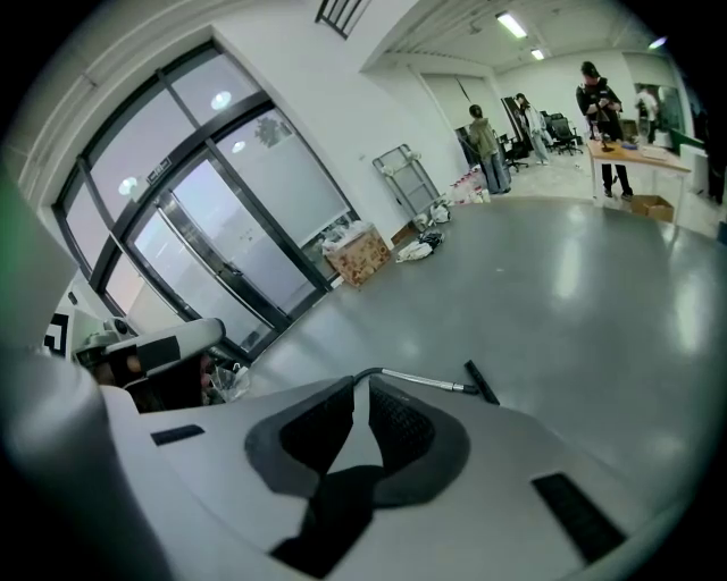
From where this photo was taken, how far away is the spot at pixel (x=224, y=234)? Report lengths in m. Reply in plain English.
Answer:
It's 1.59 m away.
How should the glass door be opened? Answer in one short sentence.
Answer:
Hold it by its long metal handle and move it gently.
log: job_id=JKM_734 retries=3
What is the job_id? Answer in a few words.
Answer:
It is JKM_734.
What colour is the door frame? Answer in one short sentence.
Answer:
The door frame is dark grey.
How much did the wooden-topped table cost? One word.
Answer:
Unknown
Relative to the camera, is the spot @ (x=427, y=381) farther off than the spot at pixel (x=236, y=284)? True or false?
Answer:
False.
